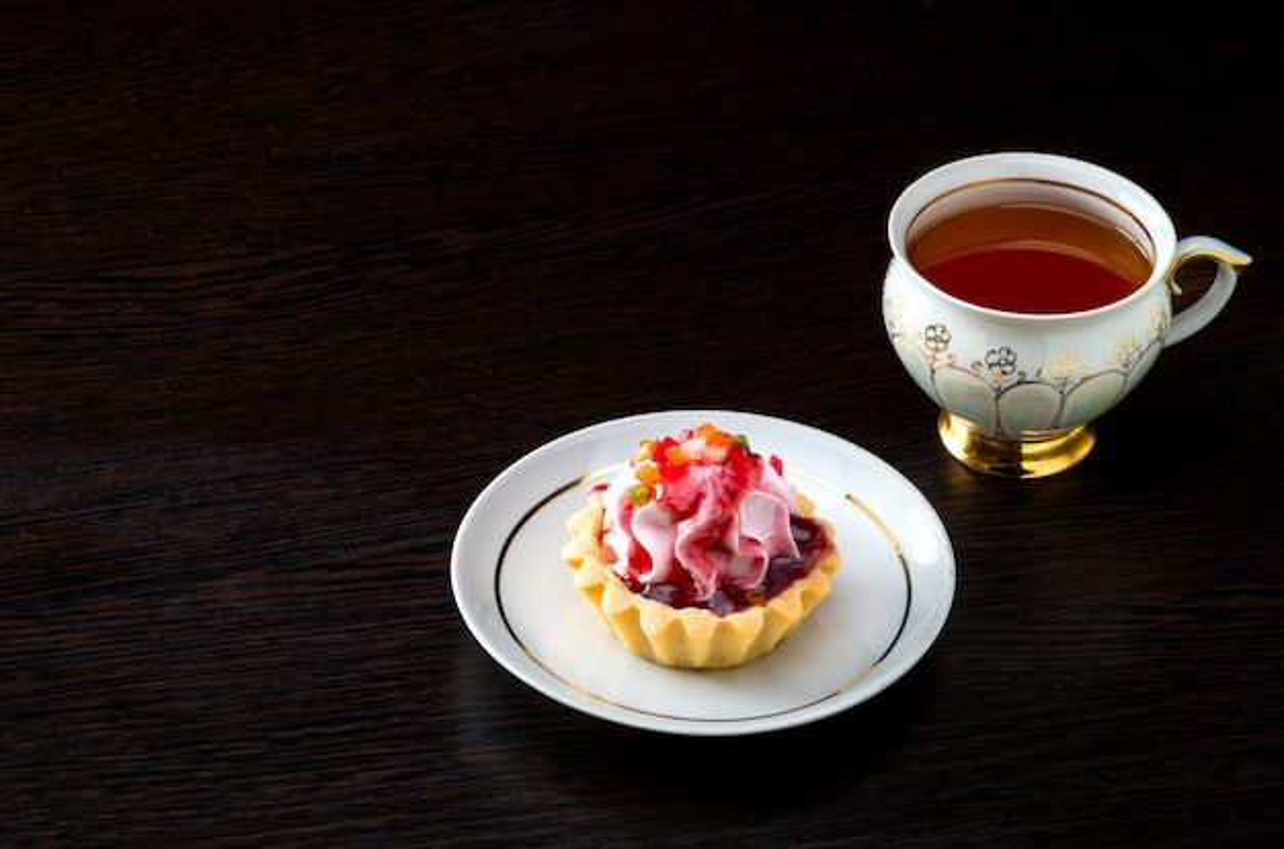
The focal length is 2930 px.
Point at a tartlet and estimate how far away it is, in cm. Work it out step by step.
Position in the image: (700, 552)
Endpoints: (569, 532), (835, 569)
Apparent span = √((835 − 569)² + (569 − 532)²) = 269 px
True span ≈ 8.0 cm
Distance from the camera = focal length × true span ÷ apparent span = 2930 × 8.0 ÷ 269 = 87.1 cm
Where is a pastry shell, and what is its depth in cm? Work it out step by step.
Position in the image: (688, 622)
Endpoints: (575, 585), (798, 624)
Apparent span = √((798 − 575)² + (624 − 585)²) = 226 px
True span ≈ 6.7 cm
Distance from the camera = focal length × true span ÷ apparent span = 2930 × 6.7 ÷ 226 = 86.9 cm
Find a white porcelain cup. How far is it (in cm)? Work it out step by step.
Position in the image: (1038, 353)
Endpoints: (932, 398), (1170, 218)
Apparent span = √((1170 − 932)² + (398 − 218)²) = 298 px
True span ≈ 9.5 cm
Distance from the camera = focal length × true span ÷ apparent span = 2930 × 9.5 ÷ 298 = 93.4 cm
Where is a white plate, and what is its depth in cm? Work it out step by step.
Position in the image: (706, 702)
Endpoints: (452, 579), (952, 591)
Apparent span = √((952 − 452)² + (591 − 579)²) = 500 px
True span ≈ 15.3 cm
Distance from the camera = focal length × true span ÷ apparent span = 2930 × 15.3 ÷ 500 = 89.7 cm
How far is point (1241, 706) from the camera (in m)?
0.87
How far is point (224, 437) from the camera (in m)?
0.97
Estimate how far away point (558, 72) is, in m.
1.16
